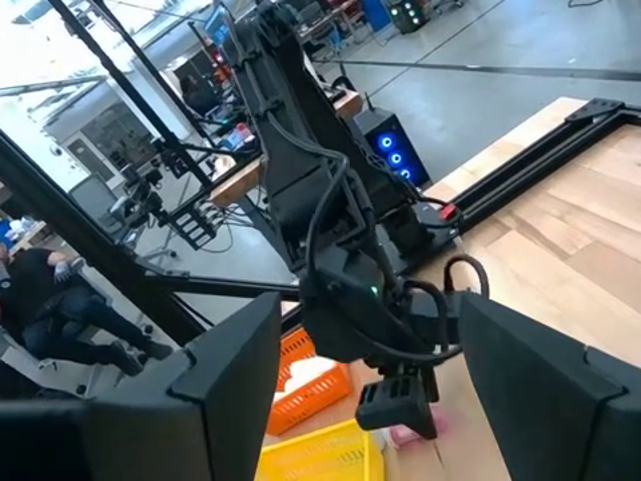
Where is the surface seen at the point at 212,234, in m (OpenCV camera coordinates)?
(-0.488, -0.028, 2.000)

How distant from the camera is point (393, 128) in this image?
2.47m

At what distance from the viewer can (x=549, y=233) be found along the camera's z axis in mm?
552

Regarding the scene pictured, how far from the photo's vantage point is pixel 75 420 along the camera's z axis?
0.04 metres

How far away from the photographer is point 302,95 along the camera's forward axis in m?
0.43

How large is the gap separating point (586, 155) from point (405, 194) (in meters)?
0.28

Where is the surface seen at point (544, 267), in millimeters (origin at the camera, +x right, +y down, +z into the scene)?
(271, 33, 513)

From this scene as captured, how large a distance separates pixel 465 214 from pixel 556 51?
10.477 feet

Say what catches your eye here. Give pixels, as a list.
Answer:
- pink stick (405,434)

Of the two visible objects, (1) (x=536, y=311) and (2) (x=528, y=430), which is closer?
(2) (x=528, y=430)

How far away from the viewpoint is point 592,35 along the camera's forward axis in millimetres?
2969

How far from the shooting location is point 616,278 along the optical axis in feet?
1.46

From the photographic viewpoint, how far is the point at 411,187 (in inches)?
25.03

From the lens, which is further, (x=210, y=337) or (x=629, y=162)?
(x=629, y=162)

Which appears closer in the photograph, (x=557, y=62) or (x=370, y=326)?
(x=370, y=326)

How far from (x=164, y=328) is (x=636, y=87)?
2.66 meters

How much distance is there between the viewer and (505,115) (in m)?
2.74

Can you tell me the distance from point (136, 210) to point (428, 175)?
5.449 ft
